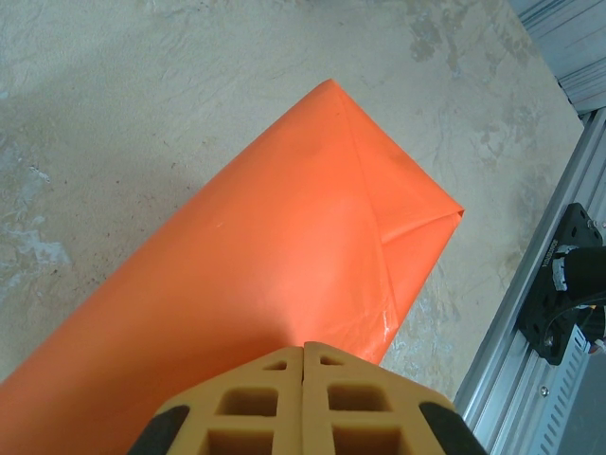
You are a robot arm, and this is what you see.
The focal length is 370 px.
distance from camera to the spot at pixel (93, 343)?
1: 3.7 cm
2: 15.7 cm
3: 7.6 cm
3
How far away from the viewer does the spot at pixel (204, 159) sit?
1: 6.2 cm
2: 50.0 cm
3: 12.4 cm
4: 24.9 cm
4
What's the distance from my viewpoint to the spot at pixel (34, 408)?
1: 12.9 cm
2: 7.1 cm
2
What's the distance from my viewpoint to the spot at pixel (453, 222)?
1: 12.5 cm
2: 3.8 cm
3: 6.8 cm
1
